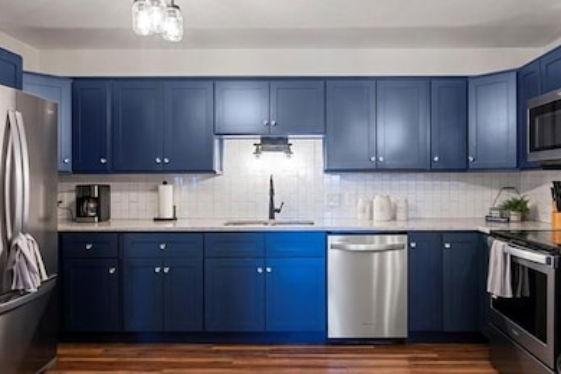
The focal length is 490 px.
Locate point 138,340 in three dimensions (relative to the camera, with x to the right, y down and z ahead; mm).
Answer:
(-1074, 1174, 3863)

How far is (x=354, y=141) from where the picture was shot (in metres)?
3.99

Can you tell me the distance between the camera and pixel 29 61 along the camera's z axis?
432 centimetres

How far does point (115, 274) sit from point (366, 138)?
221 centimetres

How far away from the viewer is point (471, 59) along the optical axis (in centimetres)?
408

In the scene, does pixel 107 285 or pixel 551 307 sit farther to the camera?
pixel 107 285

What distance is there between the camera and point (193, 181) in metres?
4.38

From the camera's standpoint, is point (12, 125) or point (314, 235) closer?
point (12, 125)

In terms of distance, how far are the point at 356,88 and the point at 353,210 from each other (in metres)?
1.05

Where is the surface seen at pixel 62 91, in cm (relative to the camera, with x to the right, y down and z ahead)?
(-174, -77, 411)

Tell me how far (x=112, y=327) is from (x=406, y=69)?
10.3 feet

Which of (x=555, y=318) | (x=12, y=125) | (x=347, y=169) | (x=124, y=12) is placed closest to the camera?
(x=555, y=318)

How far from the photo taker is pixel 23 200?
9.57ft

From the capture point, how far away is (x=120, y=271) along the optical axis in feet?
12.5

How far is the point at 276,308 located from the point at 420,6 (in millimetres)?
2373

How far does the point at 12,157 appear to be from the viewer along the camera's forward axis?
9.29 ft

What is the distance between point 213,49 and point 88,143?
129cm

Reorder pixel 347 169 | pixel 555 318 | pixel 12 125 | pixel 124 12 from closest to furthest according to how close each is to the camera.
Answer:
pixel 555 318, pixel 12 125, pixel 124 12, pixel 347 169

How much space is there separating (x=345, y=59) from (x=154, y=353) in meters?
2.77

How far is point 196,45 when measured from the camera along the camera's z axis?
416 centimetres

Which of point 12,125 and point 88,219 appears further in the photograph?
point 88,219

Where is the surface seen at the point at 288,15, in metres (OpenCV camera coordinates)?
(0.06, -1.18, 3.36)

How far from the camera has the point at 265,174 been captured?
431 cm
